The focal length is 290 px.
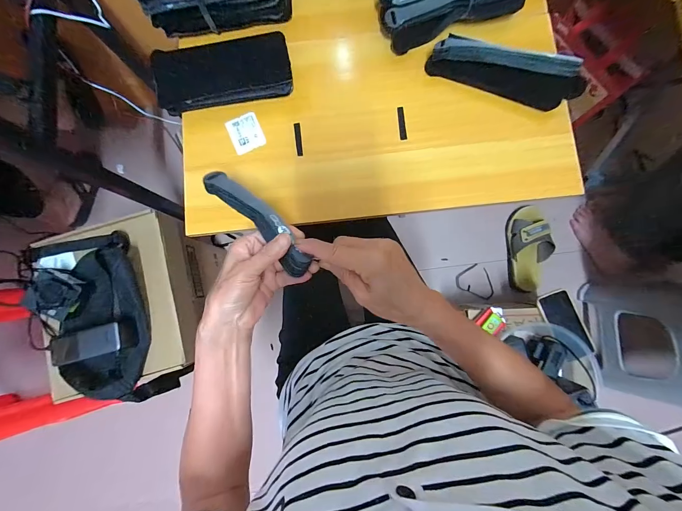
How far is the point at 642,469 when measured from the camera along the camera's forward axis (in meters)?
0.202

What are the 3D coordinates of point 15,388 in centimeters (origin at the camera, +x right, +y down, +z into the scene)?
(-106.3, 43.6, 93.8)

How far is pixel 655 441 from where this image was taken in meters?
0.224

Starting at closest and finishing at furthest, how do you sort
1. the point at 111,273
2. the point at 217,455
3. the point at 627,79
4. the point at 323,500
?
the point at 323,500 → the point at 217,455 → the point at 111,273 → the point at 627,79

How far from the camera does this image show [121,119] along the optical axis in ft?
2.974

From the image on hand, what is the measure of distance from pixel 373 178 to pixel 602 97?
68.7 cm

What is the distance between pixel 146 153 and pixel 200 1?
2.500 ft

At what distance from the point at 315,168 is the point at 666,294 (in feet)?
2.809

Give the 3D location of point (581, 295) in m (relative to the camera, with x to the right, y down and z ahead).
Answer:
(0.744, 0.123, 0.884)

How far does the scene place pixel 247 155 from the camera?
44.7 cm

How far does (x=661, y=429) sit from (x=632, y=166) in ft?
2.199

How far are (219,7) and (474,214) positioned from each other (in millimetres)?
731

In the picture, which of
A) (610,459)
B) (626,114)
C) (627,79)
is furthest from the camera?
(626,114)

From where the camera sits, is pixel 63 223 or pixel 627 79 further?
pixel 63 223

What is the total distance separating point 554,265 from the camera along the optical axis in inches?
37.98

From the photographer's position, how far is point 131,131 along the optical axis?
946 mm

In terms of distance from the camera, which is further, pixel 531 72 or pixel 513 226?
pixel 513 226

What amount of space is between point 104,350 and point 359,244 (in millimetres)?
548

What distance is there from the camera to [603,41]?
0.642m

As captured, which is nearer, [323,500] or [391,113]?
[323,500]

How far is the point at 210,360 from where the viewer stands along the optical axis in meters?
0.273

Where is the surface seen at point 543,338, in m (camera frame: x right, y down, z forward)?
(0.474, 0.195, 0.670)

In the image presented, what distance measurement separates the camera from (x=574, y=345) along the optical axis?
2.109 ft
